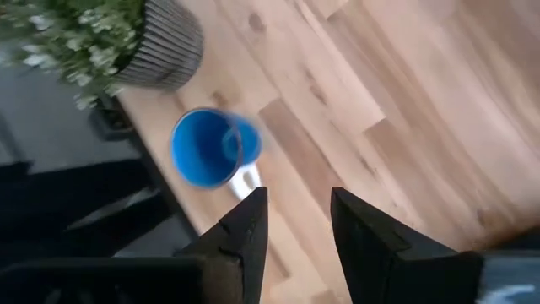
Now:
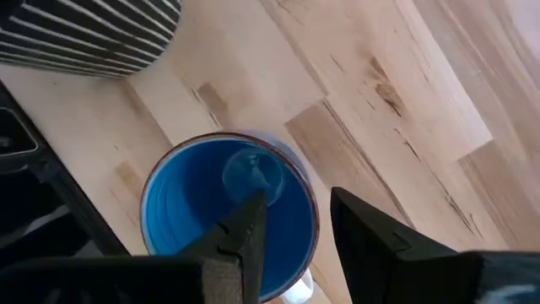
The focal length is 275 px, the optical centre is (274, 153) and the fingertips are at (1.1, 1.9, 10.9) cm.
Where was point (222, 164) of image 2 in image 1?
[219, 136]
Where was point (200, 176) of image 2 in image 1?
[206, 138]
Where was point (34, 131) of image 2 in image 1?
[127, 120]
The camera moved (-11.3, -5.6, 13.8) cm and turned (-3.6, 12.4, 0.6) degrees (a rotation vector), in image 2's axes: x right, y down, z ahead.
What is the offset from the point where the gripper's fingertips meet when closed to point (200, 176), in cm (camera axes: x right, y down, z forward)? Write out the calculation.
Same point in image 1: (206, 138)
Lens distortion: small
With the camera's turn undone = (206, 138) rotated by (3.6, -12.4, -0.6) degrees = (137, 120)
Disparity in x = 137 − 200 = -63 px
Pixels from centre = 137 − 274 = -137 px
Depth = (focal length × move right − pixels from centre × move ahead) ÷ disparity = (275 × (-11.3) − (-137) × 13.8) ÷ (-63) = (-3107.5 − (-1890.6)) ÷ (-63) = -1216.9 ÷ (-63) = 19.3 cm
Right of the camera = (x − centre x) × depth ÷ focal length = (200 − 274) × 19.3 ÷ 275 = -5.2 cm
Down from the camera = (y − centre y) × depth ÷ focal length = (176 − 153) × 19.3 ÷ 275 = 1.6 cm
From the fingertips = (right, down, depth) − fingertips = (-5.2, 1.6, 19.3) − (1.1, 1.9, 10.9) = (-6.3, -0.3, 8.4) cm
If I closed now, would that point be between the fingertips? no
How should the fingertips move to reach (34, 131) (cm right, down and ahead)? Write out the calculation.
Same point in image 1: (127, 120)
Lens distortion: small
With the camera's turn undone = (127, 120) rotated by (3.6, -12.4, -0.6) degrees = (36, 98)
Disparity in y = 98 − 131 = -33 px
Pixels from centre = 98 − 153 = -55 px
Depth = (focal length × move down − pixels from centre × move ahead) ÷ disparity = (275 × (-5.6) − (-55) × 13.8) ÷ (-33) = (-1540 − (-759)) ÷ (-33) = -781 ÷ (-33) = 23.7 cm
Right of the camera ≈ -21.1 cm
Down from the camera ≈ -1.9 cm
From the fingertips = (right, down, depth) − fingertips = (-21.1, -1.9, 23.7) − (1.1, 1.9, 10.9) = (-22.2, -3.8, 12.8) cm
If I closed now, would that point be between the fingertips? no
